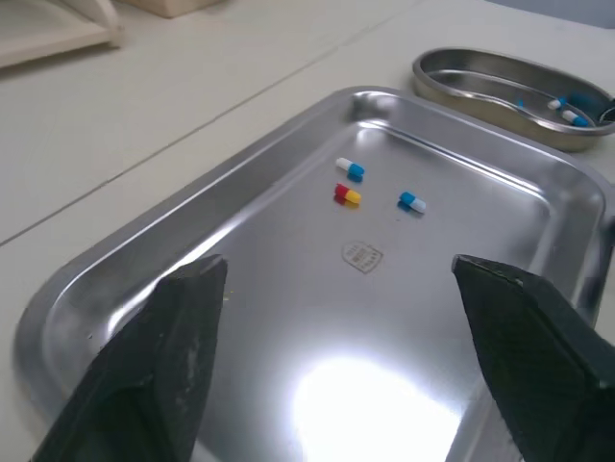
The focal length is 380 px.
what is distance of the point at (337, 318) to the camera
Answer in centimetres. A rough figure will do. 19 centimetres.
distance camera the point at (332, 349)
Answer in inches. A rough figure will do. About 7 inches.
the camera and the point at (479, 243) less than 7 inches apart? nope
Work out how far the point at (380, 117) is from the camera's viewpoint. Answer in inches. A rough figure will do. Estimated at 12 inches.
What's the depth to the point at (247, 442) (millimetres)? Looks like 152 millimetres.
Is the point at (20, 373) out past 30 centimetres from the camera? nope
